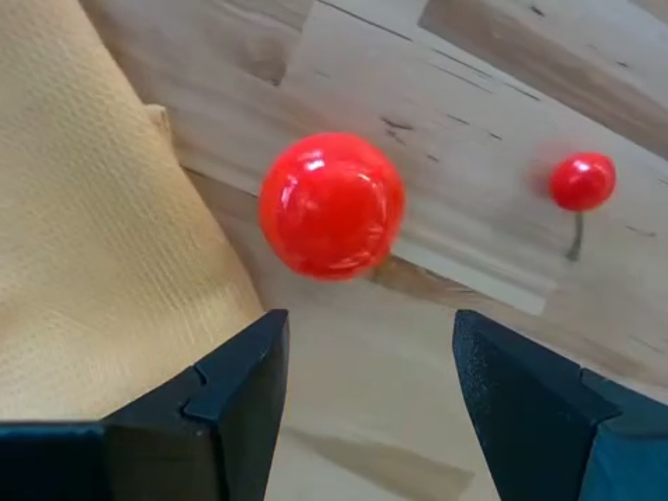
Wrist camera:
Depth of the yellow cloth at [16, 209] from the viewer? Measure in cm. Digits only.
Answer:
17.0
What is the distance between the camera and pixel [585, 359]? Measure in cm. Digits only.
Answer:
21.3
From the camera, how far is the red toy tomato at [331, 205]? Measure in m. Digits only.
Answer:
0.153
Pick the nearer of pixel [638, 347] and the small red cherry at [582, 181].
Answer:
small red cherry at [582, 181]
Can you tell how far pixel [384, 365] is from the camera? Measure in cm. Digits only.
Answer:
21.1
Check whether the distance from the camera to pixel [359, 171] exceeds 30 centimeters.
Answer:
no
